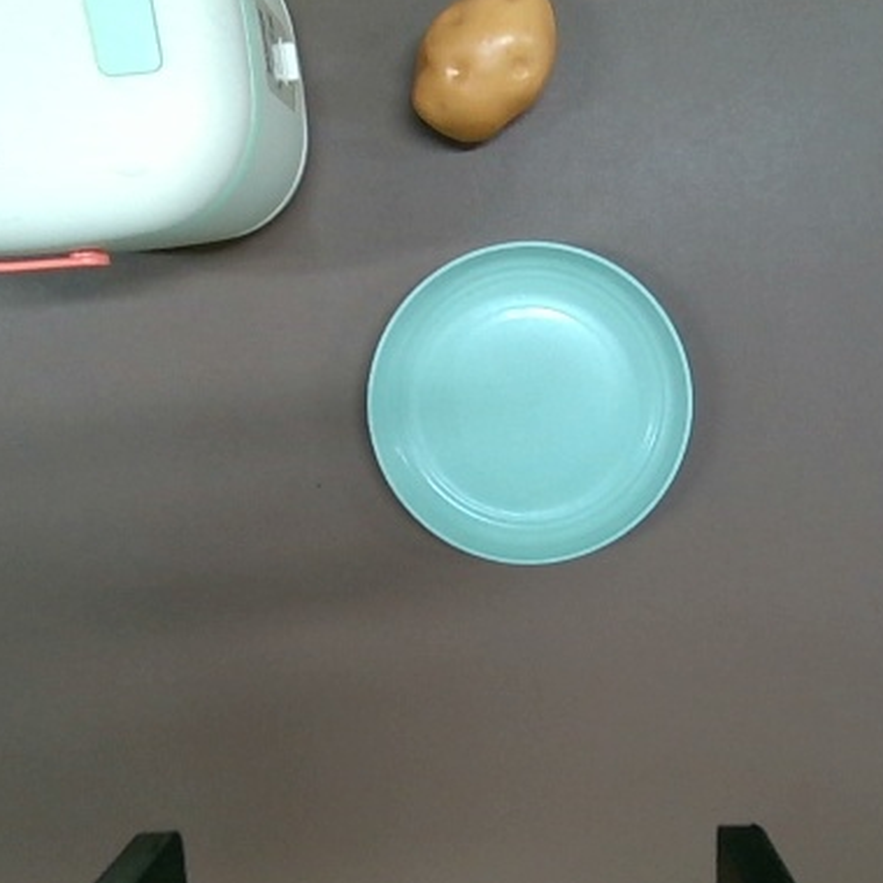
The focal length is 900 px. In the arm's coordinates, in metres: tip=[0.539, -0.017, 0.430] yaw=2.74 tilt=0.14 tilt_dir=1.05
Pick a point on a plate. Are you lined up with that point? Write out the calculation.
Plate: pixel (530, 405)
Going straight down, the gripper lands at: (514, 418)
Gap right in the picture ≈ 0.011 m
Gap up in the picture ≈ 0.007 m
Picture right, in the arm's axes = (cos(yaw), sin(yaw)) = (cos(2.74), sin(2.74)) = (-0.920, 0.391)
Picture up, in the arm's axes = (-sin(yaw), cos(yaw)) = (-0.391, -0.920)
Move = gap right · picture right + gap up · picture up = 0.011 · (-0.920, 0.391) + 0.007 · (-0.391, -0.920) = (-0.013, -0.002) m
Goal = tip + move = (0.539, -0.017) + (-0.013, -0.002) = (0.526, -0.019) m
Distance to move = √((-0.013)² + (-0.002)²) = 0.013 m
Lined up (within 0.02 m)? 0.013 < 0.02, so yes
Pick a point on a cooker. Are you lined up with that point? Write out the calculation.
Cooker: pixel (31, 94)
Going straight down, the gripper lands at: (514, 418)
Gap right in the picture ≈ -0.184 m
Gap up in the picture ≈ 0.163 m
Picture right, in the arm's axes = (cos(yaw), sin(yaw)) = (cos(2.74), sin(2.74)) = (-0.920, 0.391)
Picture up, in the arm's axes = (-sin(yaw), cos(yaw)) = (-0.391, -0.920)
Move = gap right · picture right + gap up · picture up = -0.184 · (-0.920, 0.391) + 0.163 · (-0.391, -0.920) = (0.106, -0.222) m
Goal = tip + move = (0.539, -0.017) + (0.106, -0.222) = (0.645, -0.239) m
Distance to move = √(0.106² + (-0.222)²) = 0.246 m
Lined up (within 0.02 m)? 0.246 ≥ 0.02, so no
